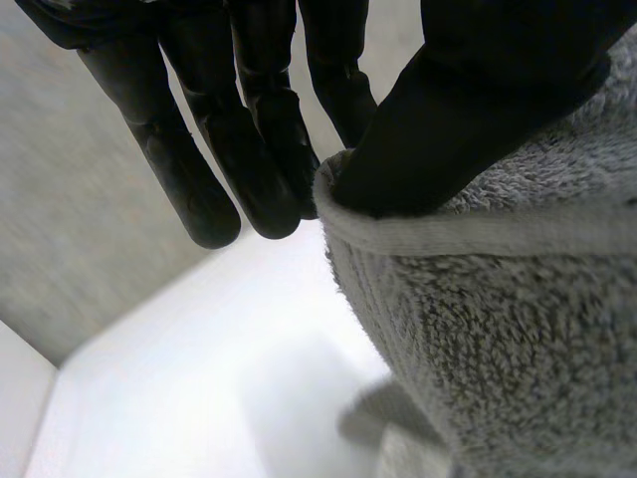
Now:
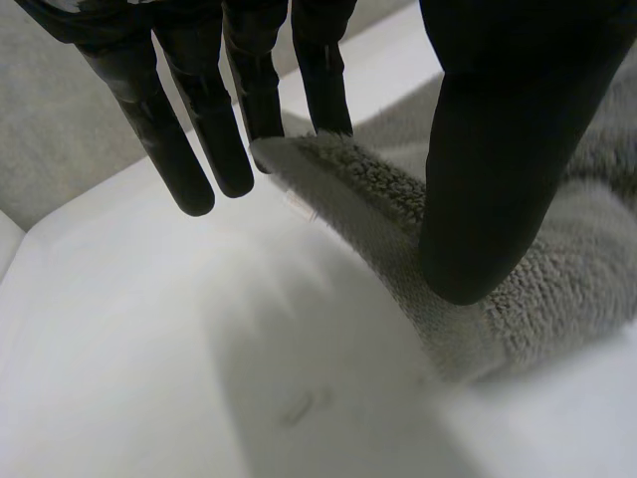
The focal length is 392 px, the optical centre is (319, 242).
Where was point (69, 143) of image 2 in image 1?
[97, 287]
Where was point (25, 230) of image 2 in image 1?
[57, 367]
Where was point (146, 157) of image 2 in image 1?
[163, 292]
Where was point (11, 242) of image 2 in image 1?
[45, 382]
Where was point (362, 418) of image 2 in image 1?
out of view
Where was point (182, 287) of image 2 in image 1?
[200, 443]
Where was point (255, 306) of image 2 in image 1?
[257, 465]
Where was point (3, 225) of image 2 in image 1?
[39, 365]
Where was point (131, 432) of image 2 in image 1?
out of view
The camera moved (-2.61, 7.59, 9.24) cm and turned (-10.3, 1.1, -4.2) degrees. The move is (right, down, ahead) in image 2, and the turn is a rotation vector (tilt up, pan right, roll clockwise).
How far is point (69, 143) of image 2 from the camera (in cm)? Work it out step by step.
In image 1: (97, 287)
Lens distortion: small
With the camera's turn undone = (97, 287) rotated by (10.3, -1.1, 4.2) degrees = (87, 200)
Disparity in y = 200 - 143 = 57 px
Pixels from centre = 200 - 242 = -42 px
Depth = (focal length × move down - pixels from centre × move ahead) / disparity = (392 × 7.59 - (-42) × 9.24) / 57 = (2975.28 - (-388.08)) / 57 = 3363.36 / 57 = 59.0 cm
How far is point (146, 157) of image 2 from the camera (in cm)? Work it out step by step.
In image 1: (163, 292)
Lens distortion: small
With the camera's turn undone = (163, 292) rotated by (10.3, -1.1, 4.2) degrees = (154, 210)
Disparity in y = 210 - 157 = 53 px
Pixels from centre = 210 - 242 = -32 px
Depth = (focal length × move down - pixels from centre × move ahead) / disparity = (392 × 7.59 - (-32) × 9.24) / 53 = (2975.28 - (-295.68)) / 53 = 3270.96 / 53 = 61.7 cm
